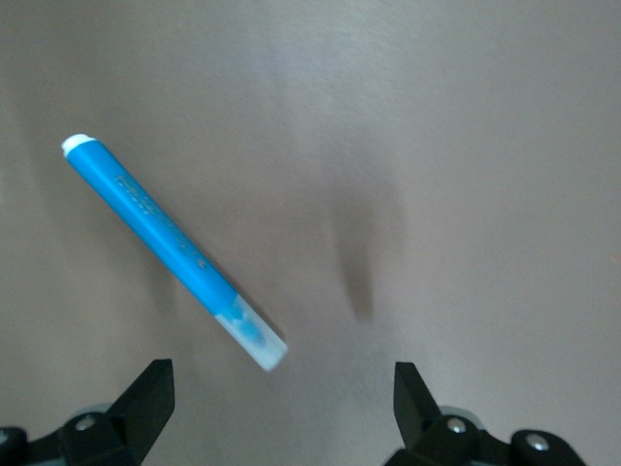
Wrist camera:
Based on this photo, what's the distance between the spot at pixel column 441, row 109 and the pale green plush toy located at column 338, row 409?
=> Can't see any pale green plush toy.
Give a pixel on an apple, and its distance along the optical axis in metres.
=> Not in frame.
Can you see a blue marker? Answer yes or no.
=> Yes.
